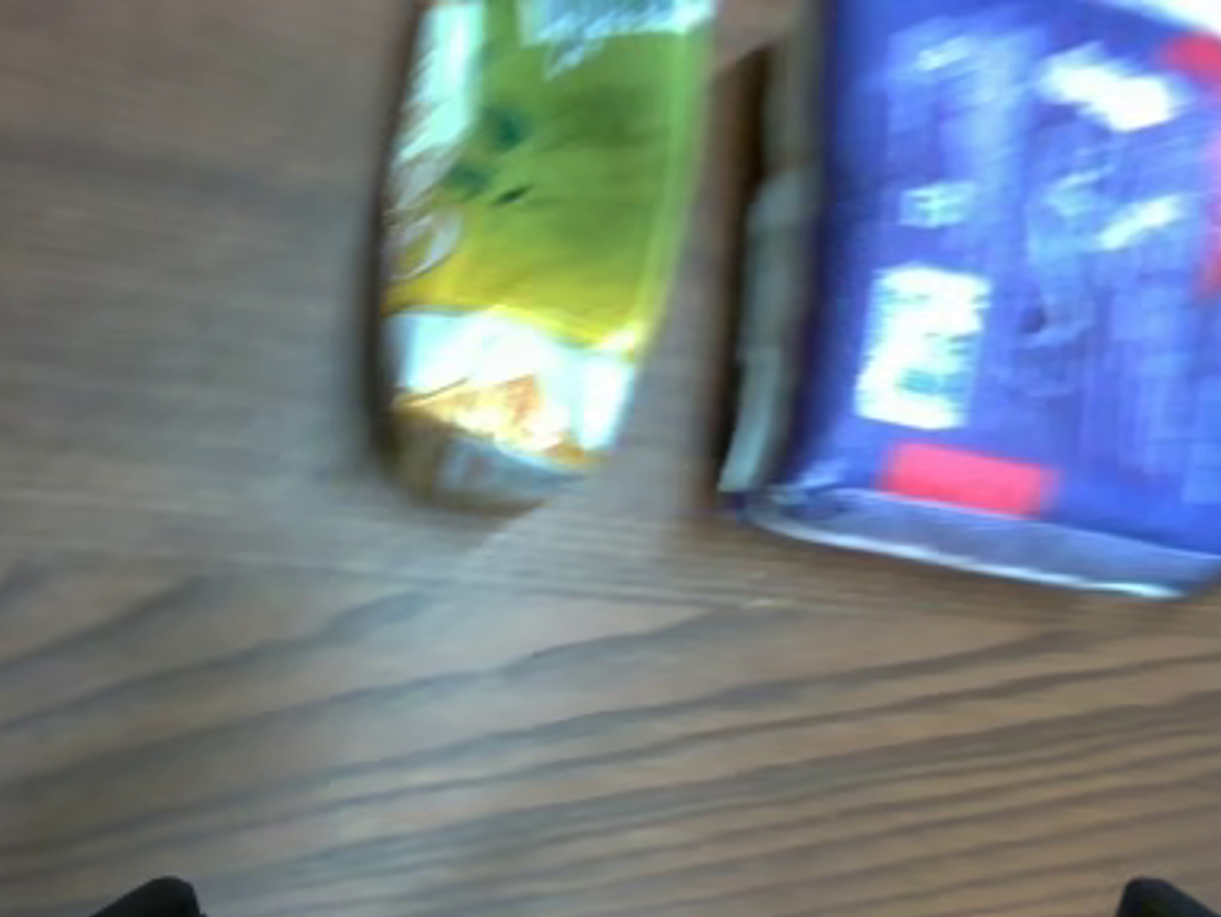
If I put my fingers on the left side of the yellow-green packet @ column 553, row 115, from the camera's view, are they between the yellow-green packet @ column 553, row 115 and the barcode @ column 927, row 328?
=> no
Would the barcode survive a crop that discards the left half of the image?
=> yes
In a Cartesian frame with y pointing up over the image, would subtracting the y of the yellow-green packet @ column 553, row 115 from the y of the barcode give a positive or negative number?
=> negative
